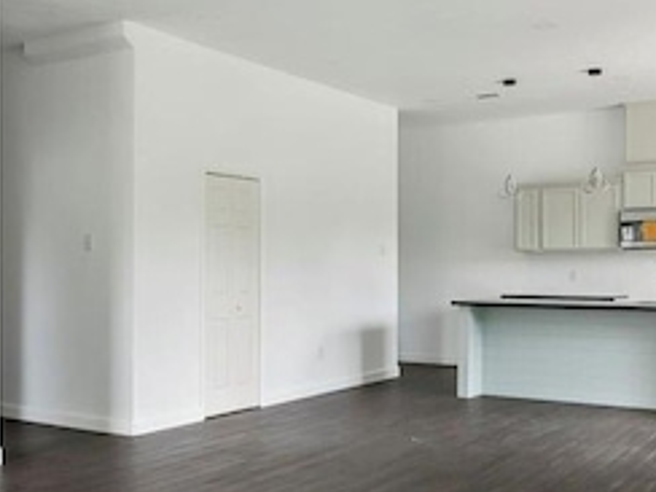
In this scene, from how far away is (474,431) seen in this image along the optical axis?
6626 mm

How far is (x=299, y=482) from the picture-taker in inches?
200

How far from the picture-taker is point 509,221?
10.6 meters

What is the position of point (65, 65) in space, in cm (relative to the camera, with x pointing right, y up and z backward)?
(-202, 138, -685)

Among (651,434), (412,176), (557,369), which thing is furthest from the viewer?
(412,176)

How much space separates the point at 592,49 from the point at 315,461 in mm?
4056

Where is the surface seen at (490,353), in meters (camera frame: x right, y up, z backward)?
(1.47, -0.99, -8.26)

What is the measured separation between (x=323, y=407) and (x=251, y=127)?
2497mm

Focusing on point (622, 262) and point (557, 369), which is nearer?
point (557, 369)

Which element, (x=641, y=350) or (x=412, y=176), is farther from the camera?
(x=412, y=176)

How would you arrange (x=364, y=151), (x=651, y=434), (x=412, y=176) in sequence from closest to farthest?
(x=651, y=434)
(x=364, y=151)
(x=412, y=176)

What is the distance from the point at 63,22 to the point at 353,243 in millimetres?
3805

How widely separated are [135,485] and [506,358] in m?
4.22

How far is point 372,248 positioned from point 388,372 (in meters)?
1.38

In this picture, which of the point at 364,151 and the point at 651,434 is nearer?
the point at 651,434

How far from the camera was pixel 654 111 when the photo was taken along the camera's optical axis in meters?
9.52

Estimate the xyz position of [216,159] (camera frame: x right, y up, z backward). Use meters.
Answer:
(-0.91, 0.70, -7.29)

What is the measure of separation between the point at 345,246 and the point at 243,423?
261cm

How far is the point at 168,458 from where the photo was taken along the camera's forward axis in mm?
5667

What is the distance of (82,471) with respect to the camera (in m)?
5.29

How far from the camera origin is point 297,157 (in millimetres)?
8293

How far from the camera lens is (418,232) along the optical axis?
37.2 ft

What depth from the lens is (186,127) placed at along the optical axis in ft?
23.0
